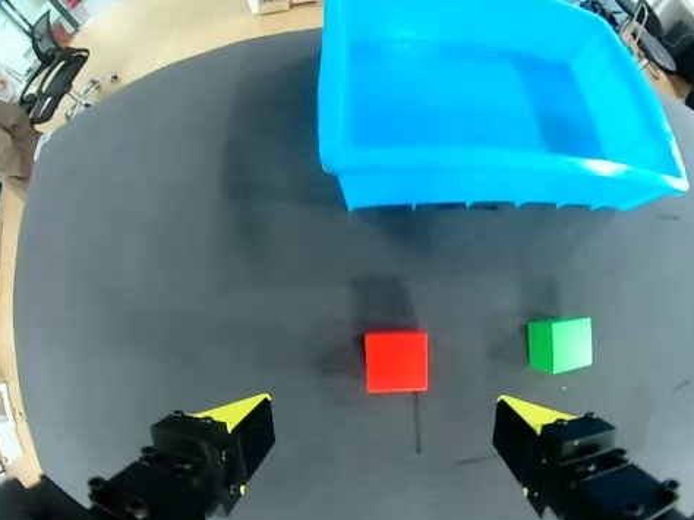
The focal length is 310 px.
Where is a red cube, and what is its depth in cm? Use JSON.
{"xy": [397, 361], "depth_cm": 14.5}
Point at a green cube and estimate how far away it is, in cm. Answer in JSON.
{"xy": [558, 344], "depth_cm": 14.7}
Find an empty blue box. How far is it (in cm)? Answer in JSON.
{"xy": [486, 170], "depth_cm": 12.1}
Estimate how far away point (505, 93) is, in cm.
18.7
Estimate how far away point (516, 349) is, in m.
0.175
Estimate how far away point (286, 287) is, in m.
0.173
